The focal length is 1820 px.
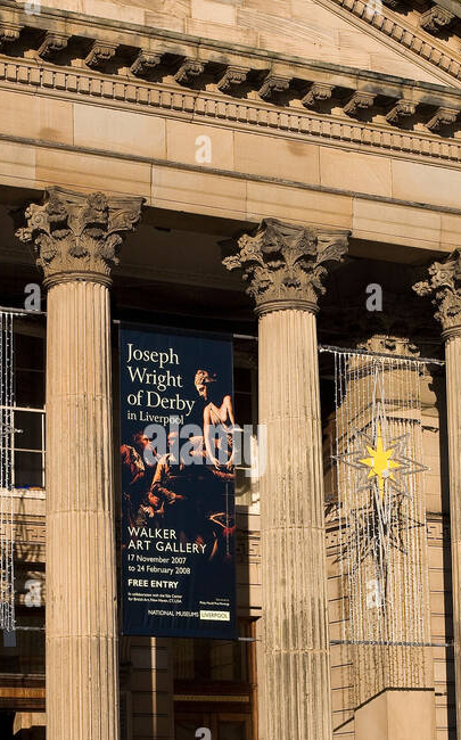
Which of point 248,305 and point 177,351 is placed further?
point 248,305

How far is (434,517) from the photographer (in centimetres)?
2847

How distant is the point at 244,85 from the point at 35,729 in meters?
9.76

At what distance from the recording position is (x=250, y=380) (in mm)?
29335

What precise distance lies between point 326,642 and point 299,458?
2470 millimetres

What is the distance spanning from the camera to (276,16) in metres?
25.8

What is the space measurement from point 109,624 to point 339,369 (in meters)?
6.73

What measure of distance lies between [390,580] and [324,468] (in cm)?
365

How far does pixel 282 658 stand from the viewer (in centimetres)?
2358

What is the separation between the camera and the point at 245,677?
2868 centimetres

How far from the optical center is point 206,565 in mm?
23502

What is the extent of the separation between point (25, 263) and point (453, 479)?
6866 millimetres

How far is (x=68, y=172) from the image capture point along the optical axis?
77.5 ft

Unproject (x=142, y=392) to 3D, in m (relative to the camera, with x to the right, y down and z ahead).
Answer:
(-1.14, 0.29, 23.67)

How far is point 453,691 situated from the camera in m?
27.7

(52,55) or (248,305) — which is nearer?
(52,55)

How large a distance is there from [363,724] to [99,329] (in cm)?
794

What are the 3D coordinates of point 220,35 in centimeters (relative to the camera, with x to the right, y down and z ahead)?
(-14, -456, 2527)

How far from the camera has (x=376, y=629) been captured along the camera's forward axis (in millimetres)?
25414

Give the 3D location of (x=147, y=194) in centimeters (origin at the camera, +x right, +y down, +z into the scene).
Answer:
(-110, -231, 2412)
